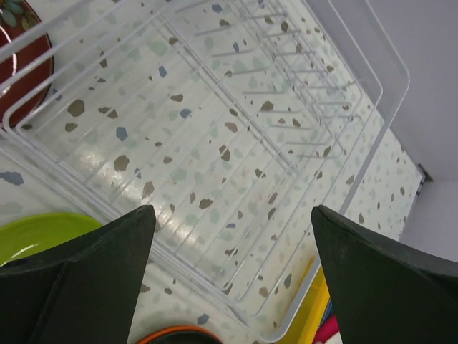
Query: To shove the red plate located at (18, 17) toward the middle of the image, which side of it do you press on, left or right?
Options: right | left
Result: left
Query: Would it be wrong to say the part of the red plate located at (18, 17) is in the left half of the picture?
Options: yes | no
Result: no
Query: Does the left side of the frame lie nearer to the lime plate located at (29, 236) than the right side does?
Options: yes | no
Result: yes
